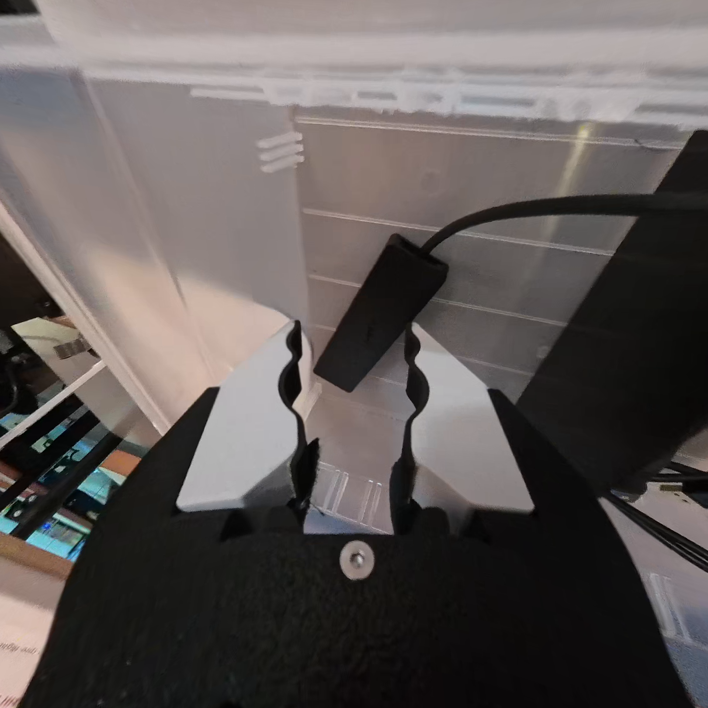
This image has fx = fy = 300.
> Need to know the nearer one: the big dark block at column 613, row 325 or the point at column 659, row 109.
It looks like the point at column 659, row 109 is nearer.
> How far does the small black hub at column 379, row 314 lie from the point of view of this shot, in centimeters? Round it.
About 16 cm.
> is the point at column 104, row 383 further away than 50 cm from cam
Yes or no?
no
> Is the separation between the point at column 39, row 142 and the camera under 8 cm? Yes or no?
no
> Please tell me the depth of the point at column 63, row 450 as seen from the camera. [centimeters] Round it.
That's 144 cm.
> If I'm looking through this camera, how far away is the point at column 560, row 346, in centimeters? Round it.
The camera is 14 cm from the point at column 560, row 346.
